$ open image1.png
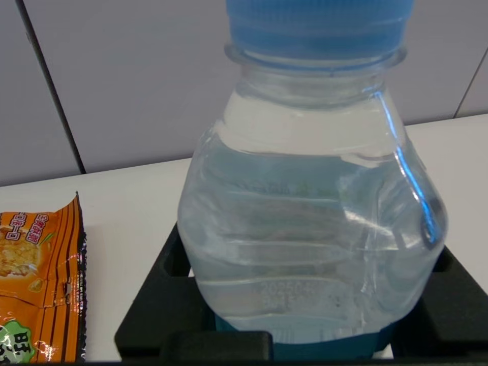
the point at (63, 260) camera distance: 7.4 inches
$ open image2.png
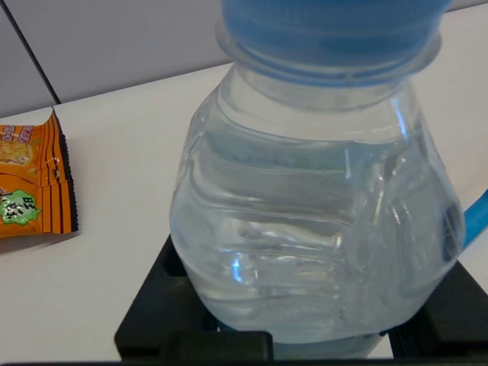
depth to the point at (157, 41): 13.0 inches
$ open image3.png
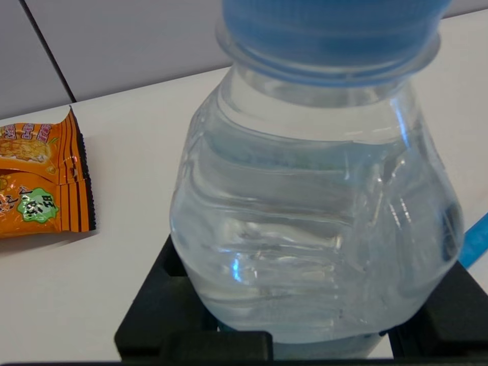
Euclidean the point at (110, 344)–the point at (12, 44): 10.2 inches
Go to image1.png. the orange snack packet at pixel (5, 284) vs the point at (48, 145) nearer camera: the orange snack packet at pixel (5, 284)
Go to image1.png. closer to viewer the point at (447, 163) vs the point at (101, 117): the point at (101, 117)
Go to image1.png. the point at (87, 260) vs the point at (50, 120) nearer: the point at (87, 260)
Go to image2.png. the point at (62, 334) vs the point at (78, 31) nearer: the point at (62, 334)
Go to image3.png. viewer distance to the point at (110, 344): 6.8 inches
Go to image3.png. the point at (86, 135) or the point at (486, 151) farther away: the point at (86, 135)
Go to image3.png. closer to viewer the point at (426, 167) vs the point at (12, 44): the point at (426, 167)
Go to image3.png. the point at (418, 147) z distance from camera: 10.3 inches
